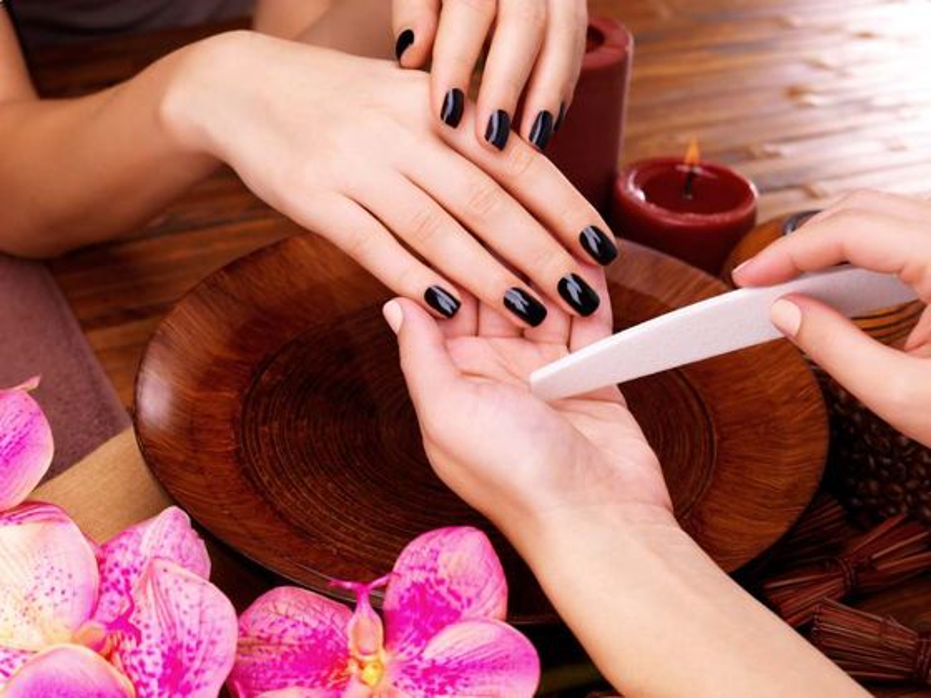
**Question:** How far off is the red candle at pixel (596, 113) from whoever took this picture, in cm? Answer in JSON.
**Answer:** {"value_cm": 93.0}

**Question:** How far would I have to move to get from the lit candle at pixel (685, 208) to the nail file at pixel (710, 331) in a straight line, in cm? Answer in JSON.
**Answer:** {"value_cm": 26.4}

**Question:** Can you tell how far the lit candle at pixel (685, 208) is from the camera, in cm? Answer in JSON.
**Answer:** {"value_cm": 94.2}

**Question:** What's the straight distance from the wooden plate at pixel (349, 431) over to the red candle at pixel (596, 113), in cm? Answer in JSON.
**Answer:** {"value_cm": 27.1}

**Question:** the depth at the nail file at pixel (710, 331), in cm? Answer in JSON.
**Answer:** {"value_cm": 68.9}

**Question:** How far into the scene is the wooden plate, counting from the camera, in cm? Answer in JSON.
**Answer:** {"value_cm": 74.6}

**Question:** What distance is the spot at pixel (652, 65) from the camera at, in cm? Answer in JSON.
**Answer:** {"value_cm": 117.4}

**Question:** From where this photo was taken, how far away is the spot at pixel (160, 231), in cm? Answer in JSON.
**Answer:** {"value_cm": 98.6}

